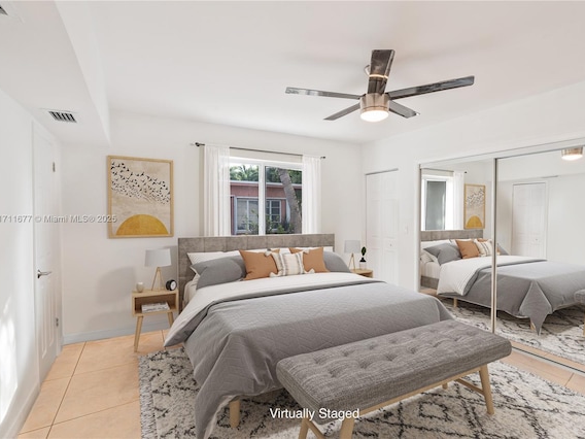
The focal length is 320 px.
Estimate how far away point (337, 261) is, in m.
4.047
